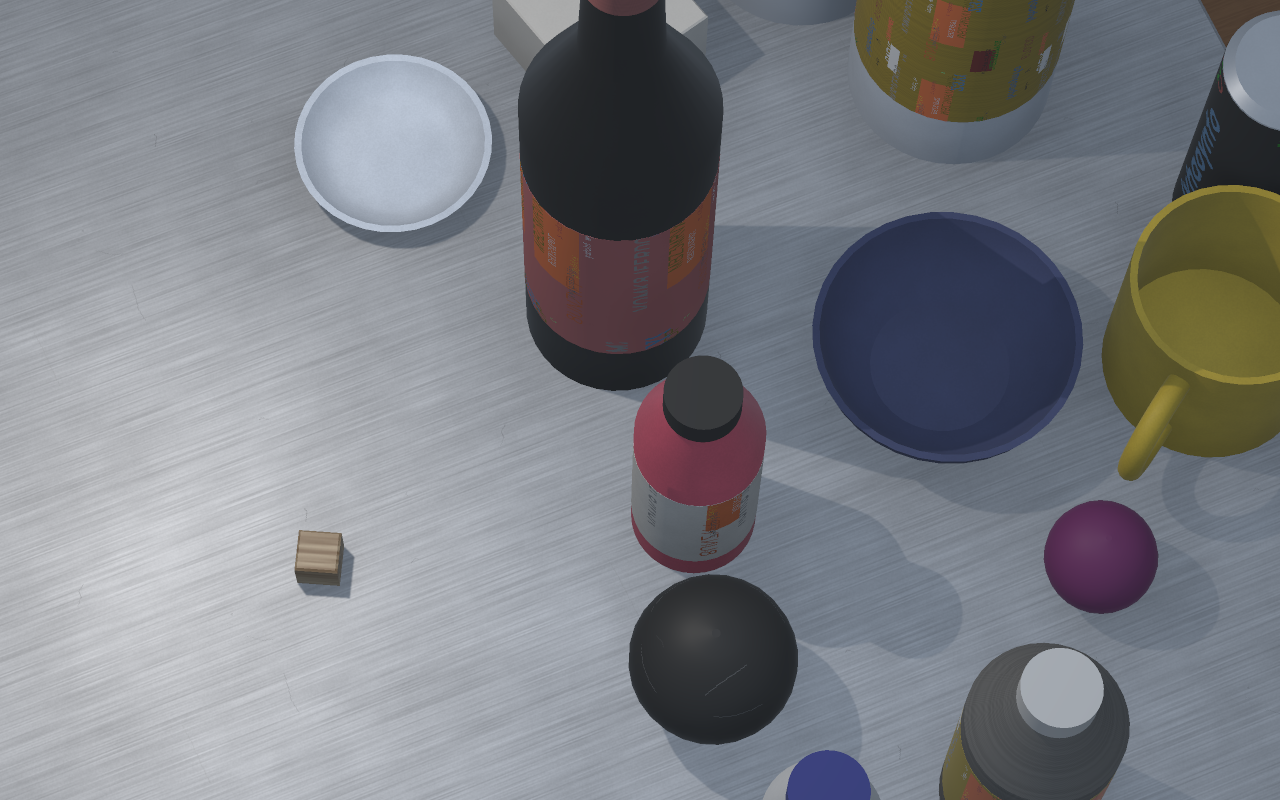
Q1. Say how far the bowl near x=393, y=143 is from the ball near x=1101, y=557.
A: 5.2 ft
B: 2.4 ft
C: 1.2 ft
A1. C

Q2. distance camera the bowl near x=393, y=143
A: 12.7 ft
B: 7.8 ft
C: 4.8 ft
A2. C

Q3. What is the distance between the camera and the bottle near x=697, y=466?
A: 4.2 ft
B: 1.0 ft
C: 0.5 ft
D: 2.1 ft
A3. A

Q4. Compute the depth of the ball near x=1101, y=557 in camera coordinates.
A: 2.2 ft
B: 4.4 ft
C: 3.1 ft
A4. B

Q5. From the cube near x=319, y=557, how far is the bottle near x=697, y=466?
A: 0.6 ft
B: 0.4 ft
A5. A

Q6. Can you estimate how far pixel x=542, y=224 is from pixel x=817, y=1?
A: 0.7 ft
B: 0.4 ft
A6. A

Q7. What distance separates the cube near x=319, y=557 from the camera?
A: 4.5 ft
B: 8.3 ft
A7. A

